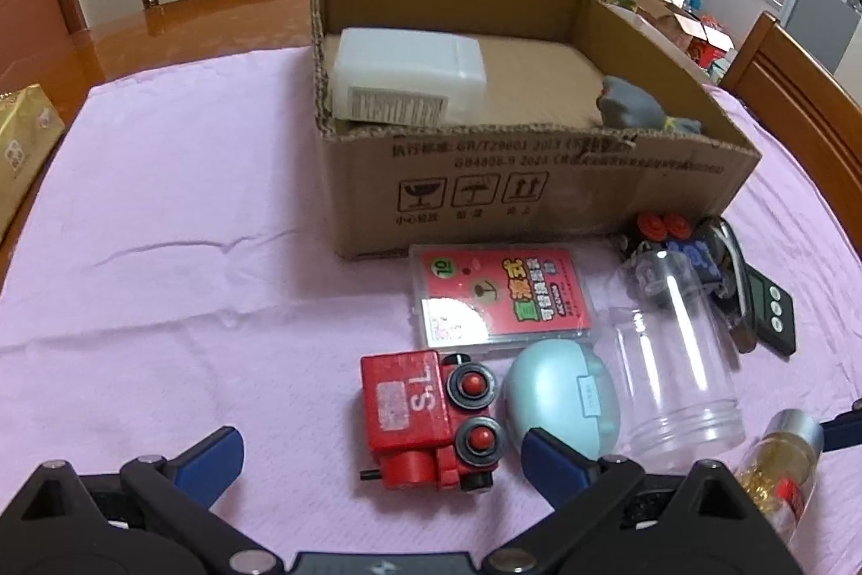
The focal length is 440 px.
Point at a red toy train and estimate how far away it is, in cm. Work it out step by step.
Location: (432, 430)
Edge pixels: (433, 351), (433, 485)
Size in pixels = 485 - 351 = 134 px
Physical size ~ 4.9 cm
Distance = focal length * physical size / size in pixels = 440 * 4.9 / 134 = 16.1 cm
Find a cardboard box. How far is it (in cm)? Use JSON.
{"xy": [537, 173], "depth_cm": 17.7}
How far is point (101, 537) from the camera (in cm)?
5.6
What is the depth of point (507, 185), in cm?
18.2
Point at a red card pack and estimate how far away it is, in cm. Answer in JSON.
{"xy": [488, 296], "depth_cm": 19.6}
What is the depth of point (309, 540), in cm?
15.4
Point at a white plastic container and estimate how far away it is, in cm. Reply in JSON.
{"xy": [389, 76], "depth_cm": 20.5}
